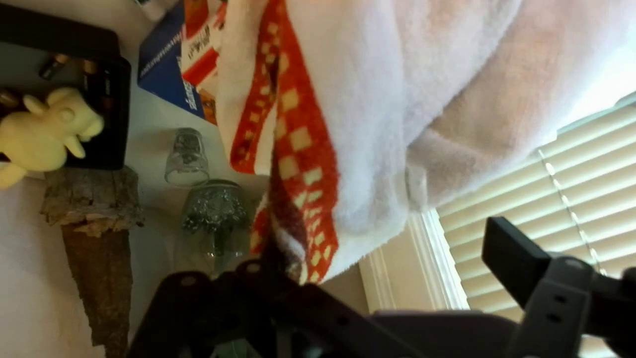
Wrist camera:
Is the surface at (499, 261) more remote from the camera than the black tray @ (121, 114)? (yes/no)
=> No
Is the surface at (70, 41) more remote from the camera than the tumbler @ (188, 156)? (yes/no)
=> No
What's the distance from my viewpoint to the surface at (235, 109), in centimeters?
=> About 23.4cm
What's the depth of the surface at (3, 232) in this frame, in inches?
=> About 16.4in
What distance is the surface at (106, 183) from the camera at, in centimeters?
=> About 45.4cm
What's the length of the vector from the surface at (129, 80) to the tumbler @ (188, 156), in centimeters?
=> About 13.7cm
